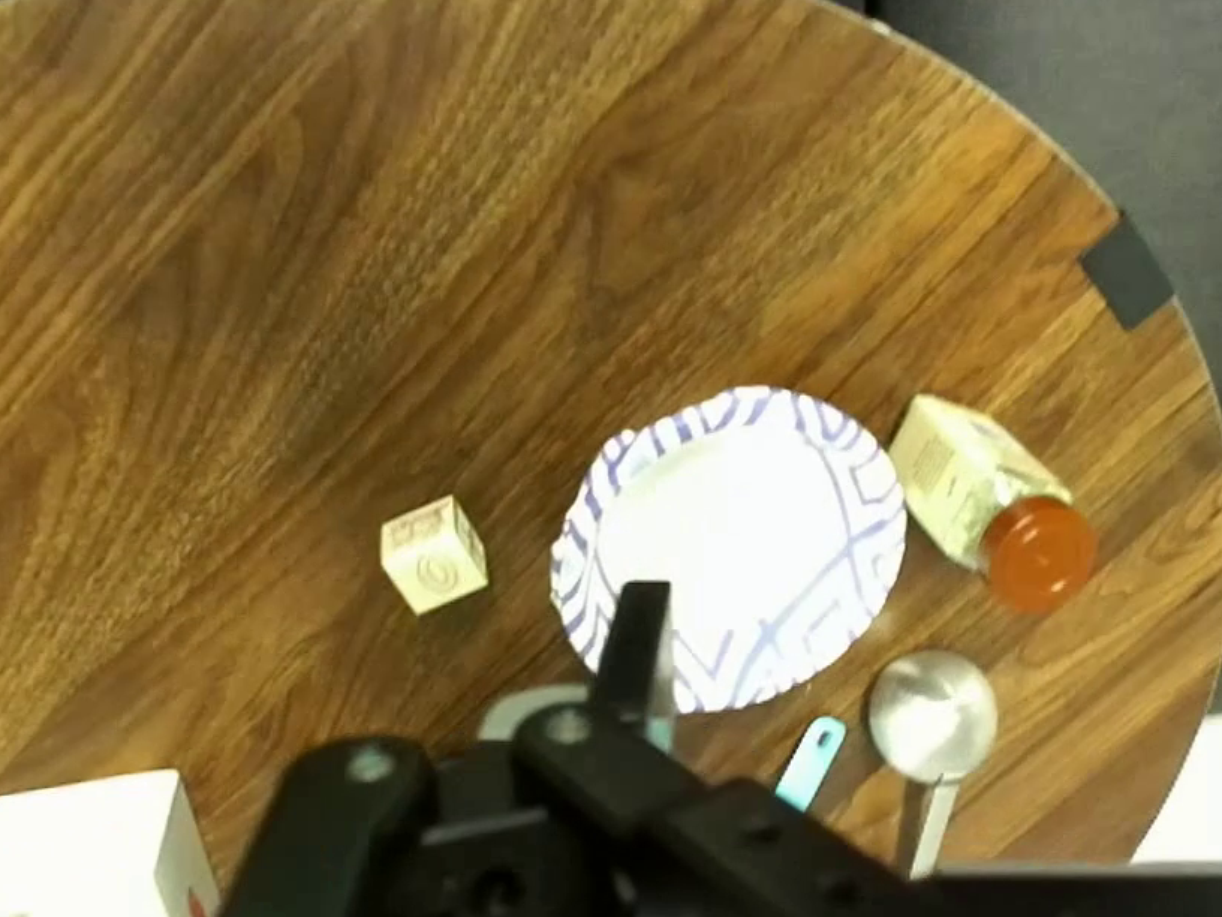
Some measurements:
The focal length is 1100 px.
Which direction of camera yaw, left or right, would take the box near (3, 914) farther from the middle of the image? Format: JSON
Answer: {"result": "right"}
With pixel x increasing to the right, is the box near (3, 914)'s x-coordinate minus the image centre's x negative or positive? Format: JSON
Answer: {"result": "negative"}
